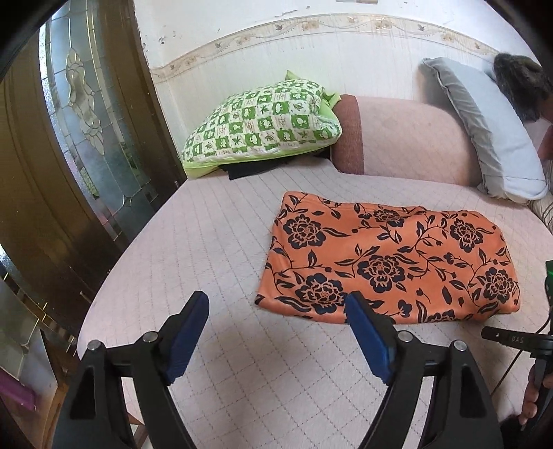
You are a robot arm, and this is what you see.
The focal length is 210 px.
### what is the distance from camera to the backrest at x=411, y=138 minus the distance to the pink quilted sofa seat at x=214, y=263
approx. 8.9 cm

### what is the distance from camera to the point at x=266, y=344 minus the distance to the point at x=348, y=380
approx. 5.7 cm

### what is the distance from camera to the point at x=189, y=154 minus the distance to the point at x=123, y=341
approx. 32.7 cm

### For this image, is the point at x=153, y=166 less than 70 cm away from the camera? True or false?
false

### what is distance of the point at x=213, y=136 to the camera
approx. 56.3 cm

### So how far is the pink quilted sofa seat at x=214, y=263 from the backrest at x=411, y=138?
approx. 64.0 cm

### Range to the point at x=368, y=190?
approx. 50.8 cm

### Next, the distance between the point at x=153, y=166 and the point at x=368, y=190.
approx. 98.0 cm

